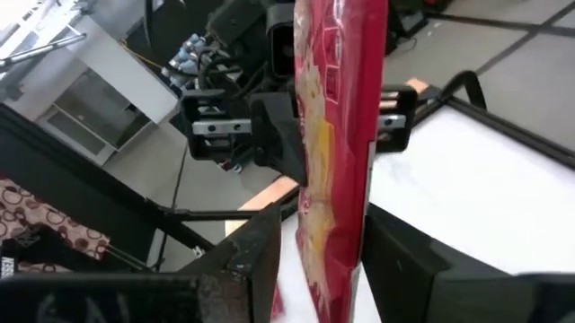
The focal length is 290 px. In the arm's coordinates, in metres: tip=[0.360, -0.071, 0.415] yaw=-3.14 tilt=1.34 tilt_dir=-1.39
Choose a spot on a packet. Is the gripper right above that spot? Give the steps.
Packet: at (337, 135)
Where the gripper would land: (318, 215)
Offset right in the picture ~ 0.023 m
Offset up in the picture ~ 0.001 m
Picture right, in the arm's axes = (cos(yaw), sin(yaw)) = (cos(-3.14), sin(-3.14)) = (-1.000, -0.002)
Picture up, in the arm's axes = (-sin(yaw), cos(yaw)) = (0.002, -1.000)
Move = offset right * picture right + offset up * picture up = 0.023 * (-1.000, -0.002) + 0.001 * (0.002, -1.000) = (-0.023, -0.001) m
New position = tip + move = (0.360, -0.071) + (-0.023, -0.001) = (0.337, -0.072) m
Length of the move = sqrt((-0.023)**2 + (-0.001)**2) = 0.023 m
Lined up (within 0.02 m)? 0.023 >= 0.02, so no
